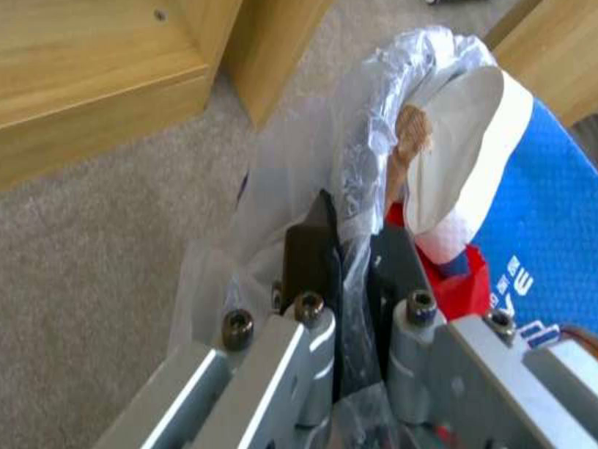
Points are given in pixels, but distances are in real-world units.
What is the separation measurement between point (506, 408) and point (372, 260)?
0.049 m

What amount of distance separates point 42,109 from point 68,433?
0.253m

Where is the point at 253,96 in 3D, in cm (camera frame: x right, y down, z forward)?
(-7.5, -16.0, 59.5)

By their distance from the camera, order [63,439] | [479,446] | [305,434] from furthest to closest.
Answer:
[63,439]
[305,434]
[479,446]

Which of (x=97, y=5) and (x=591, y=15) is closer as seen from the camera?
(x=97, y=5)

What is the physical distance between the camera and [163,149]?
519mm

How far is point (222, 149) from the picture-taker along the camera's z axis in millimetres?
568

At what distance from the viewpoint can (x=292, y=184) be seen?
5.71 inches

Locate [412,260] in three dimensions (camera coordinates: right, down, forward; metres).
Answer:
(0.034, 0.008, 0.107)

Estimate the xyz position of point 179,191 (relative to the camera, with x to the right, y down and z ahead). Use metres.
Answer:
(-0.170, -0.036, 0.510)

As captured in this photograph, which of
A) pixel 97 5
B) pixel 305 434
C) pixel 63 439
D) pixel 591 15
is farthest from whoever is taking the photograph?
pixel 591 15

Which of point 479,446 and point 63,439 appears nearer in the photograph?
point 479,446

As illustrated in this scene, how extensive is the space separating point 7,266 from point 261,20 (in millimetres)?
395

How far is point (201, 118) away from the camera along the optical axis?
568 millimetres

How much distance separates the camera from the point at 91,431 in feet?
1.232

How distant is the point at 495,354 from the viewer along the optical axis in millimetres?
71

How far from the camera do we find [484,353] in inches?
2.81

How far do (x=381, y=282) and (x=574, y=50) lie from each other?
998 millimetres

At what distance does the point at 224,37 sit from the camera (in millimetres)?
471

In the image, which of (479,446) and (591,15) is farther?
(591,15)

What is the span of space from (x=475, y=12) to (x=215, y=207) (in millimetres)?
1233

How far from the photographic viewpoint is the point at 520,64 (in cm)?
89.0
